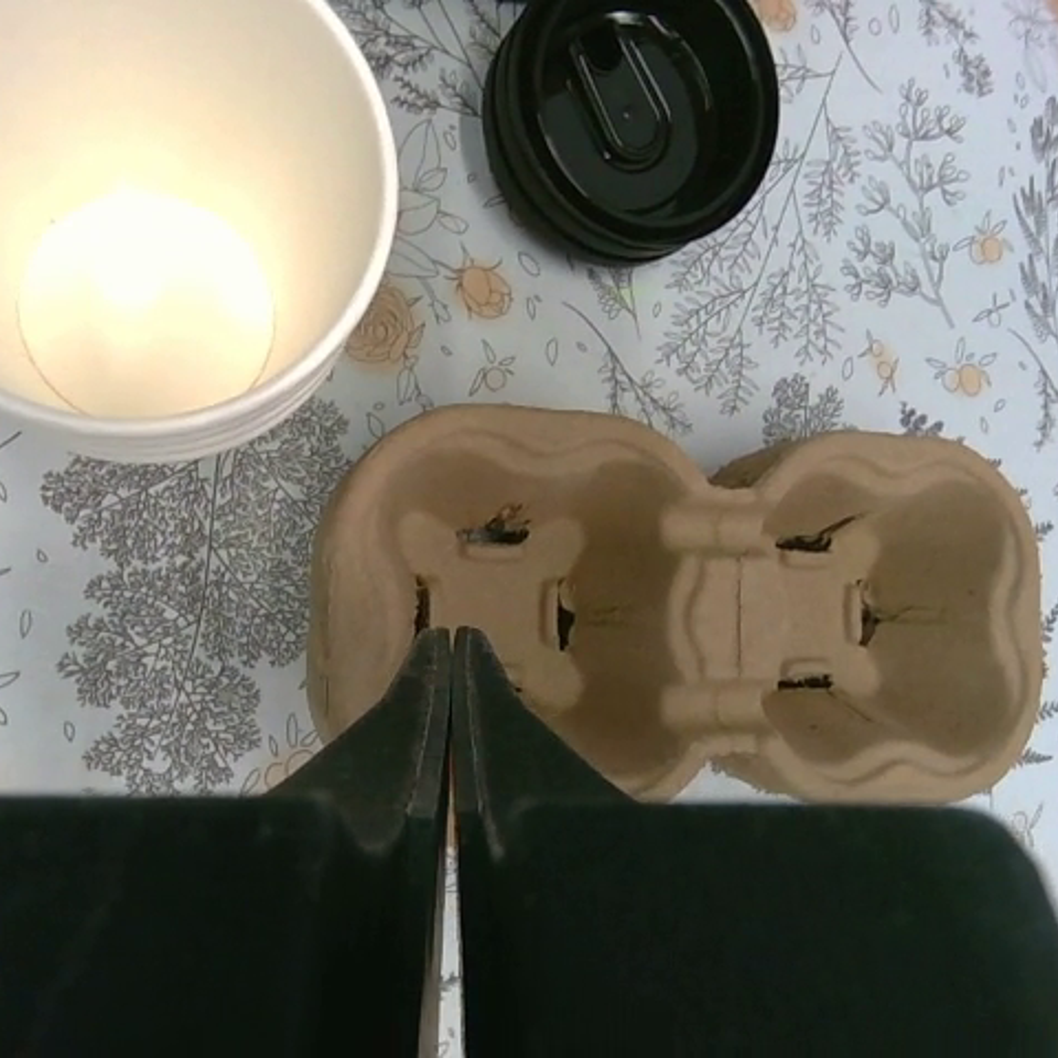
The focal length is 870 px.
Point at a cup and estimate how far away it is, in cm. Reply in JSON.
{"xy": [111, 210], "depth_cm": 20.9}
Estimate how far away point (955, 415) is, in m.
0.346
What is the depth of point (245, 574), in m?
0.262
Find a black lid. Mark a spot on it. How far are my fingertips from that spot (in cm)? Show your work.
Where the fingertips would meet: pixel (453, 650), depth ~ 14.9 cm
Black lid: pixel (629, 109), depth ~ 27.4 cm
Forward = object depth - fingertip depth = 27.4 - 14.9 = 12.5 cm
Right of the fingertips ~ 5.5 cm
Down from the fingertips ~ -15.6 cm
Distance = sqrt(forward**2 + right**2 + down**2) = sqrt(12.5**2 + 5.5**2 + (-15.6)**2) = 20.7 cm
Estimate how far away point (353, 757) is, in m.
0.089
